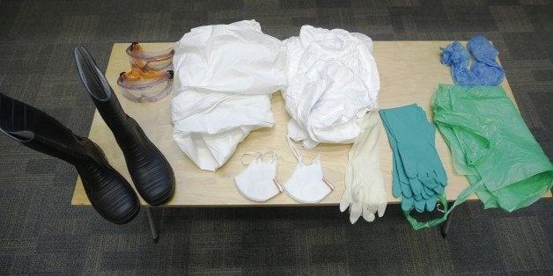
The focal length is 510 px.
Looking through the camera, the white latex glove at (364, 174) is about 144cm away.
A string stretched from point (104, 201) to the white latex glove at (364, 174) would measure 73cm.
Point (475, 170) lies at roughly 145cm from the camera.
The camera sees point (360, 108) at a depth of 148cm.
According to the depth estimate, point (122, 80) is 159cm from the camera.
